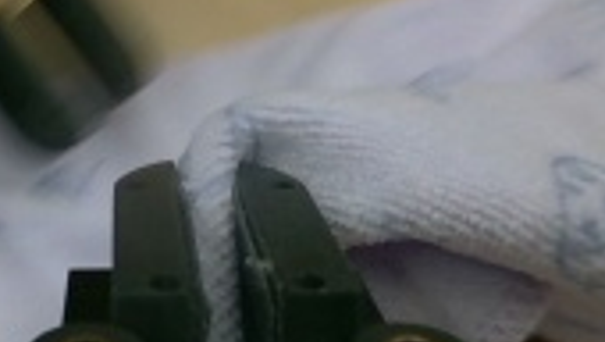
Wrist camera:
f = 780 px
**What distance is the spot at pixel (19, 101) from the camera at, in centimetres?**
Approx. 21.0cm

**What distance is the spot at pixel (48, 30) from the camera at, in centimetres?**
Approx. 22.0cm

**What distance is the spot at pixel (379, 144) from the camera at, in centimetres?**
Approx. 12.1cm

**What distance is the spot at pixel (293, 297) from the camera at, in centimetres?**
Approx. 7.6cm

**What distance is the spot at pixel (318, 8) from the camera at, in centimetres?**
Approx. 29.2cm

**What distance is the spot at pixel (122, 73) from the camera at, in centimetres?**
Approx. 22.4cm

